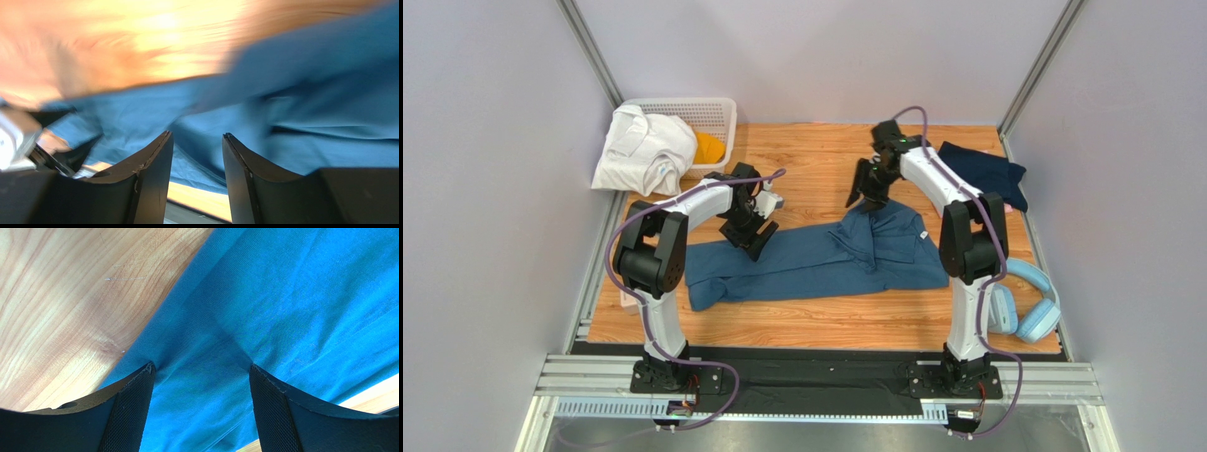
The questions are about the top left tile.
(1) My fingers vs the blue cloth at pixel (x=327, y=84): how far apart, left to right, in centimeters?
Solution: 10.5 centimeters to the right
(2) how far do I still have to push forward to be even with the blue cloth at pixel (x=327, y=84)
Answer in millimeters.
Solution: 36 millimeters
